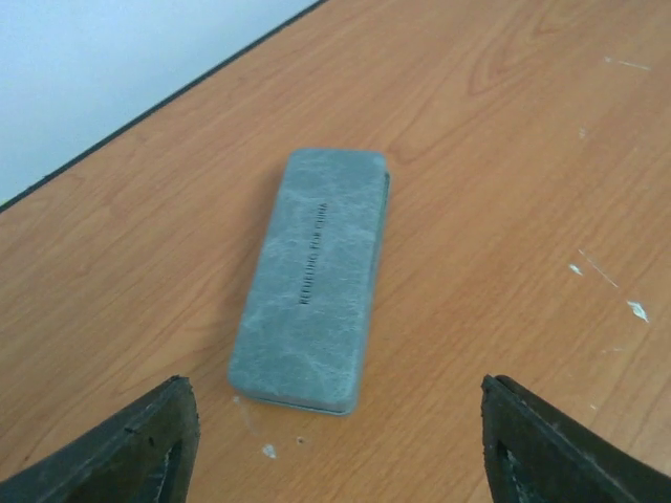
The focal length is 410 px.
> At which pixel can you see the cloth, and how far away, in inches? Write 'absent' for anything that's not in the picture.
absent
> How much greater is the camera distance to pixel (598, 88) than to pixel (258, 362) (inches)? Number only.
4.4
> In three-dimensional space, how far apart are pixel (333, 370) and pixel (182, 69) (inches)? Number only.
13.4
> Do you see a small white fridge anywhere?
no
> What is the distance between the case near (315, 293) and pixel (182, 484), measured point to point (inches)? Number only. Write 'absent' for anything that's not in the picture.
5.3
